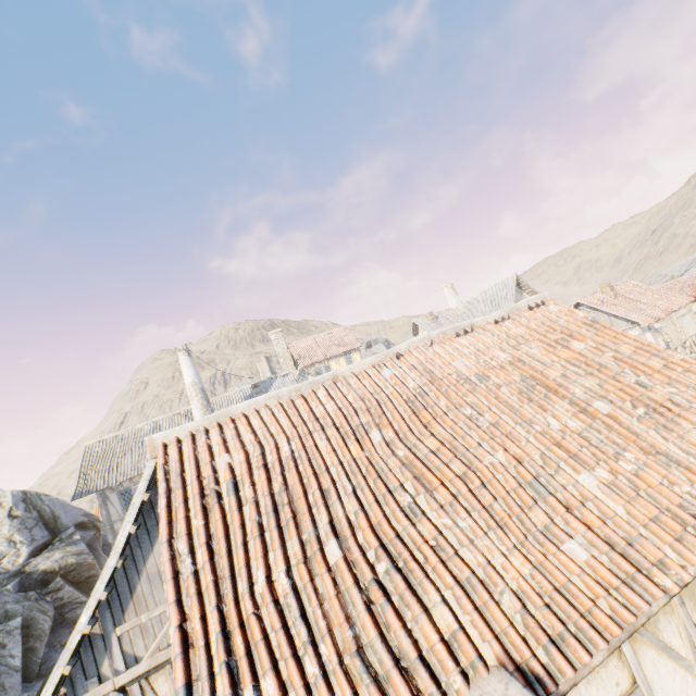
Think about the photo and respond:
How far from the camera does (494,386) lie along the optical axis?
208 inches

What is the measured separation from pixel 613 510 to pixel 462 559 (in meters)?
1.76

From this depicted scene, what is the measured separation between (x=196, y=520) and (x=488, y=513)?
10.6ft

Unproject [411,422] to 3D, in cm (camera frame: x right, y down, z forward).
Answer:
(89, 105, 489)

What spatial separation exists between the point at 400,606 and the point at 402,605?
0.02 metres

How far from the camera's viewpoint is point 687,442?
14.0 feet

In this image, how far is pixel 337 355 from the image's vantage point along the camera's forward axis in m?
35.6

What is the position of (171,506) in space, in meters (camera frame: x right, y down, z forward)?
(-2.09, 1.88, 4.12)

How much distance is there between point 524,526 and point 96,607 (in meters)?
5.75

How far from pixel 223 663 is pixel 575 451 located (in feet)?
14.0

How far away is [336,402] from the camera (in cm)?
534

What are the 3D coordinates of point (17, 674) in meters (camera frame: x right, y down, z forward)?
(-10.16, 10.06, 10.71)

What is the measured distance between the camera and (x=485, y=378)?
551cm

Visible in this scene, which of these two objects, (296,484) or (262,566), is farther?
(296,484)

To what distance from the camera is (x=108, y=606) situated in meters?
5.00

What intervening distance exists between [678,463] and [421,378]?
320cm

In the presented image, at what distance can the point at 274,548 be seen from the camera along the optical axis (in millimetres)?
3604

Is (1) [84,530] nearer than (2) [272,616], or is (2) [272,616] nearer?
(2) [272,616]

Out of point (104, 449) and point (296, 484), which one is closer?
point (296, 484)

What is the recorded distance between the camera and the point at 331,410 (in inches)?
206

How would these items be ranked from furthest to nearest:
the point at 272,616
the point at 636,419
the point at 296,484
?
the point at 636,419 > the point at 296,484 > the point at 272,616

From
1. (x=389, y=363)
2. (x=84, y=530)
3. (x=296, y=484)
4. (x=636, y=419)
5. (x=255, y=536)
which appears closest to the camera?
(x=255, y=536)

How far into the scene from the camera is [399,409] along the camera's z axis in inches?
202
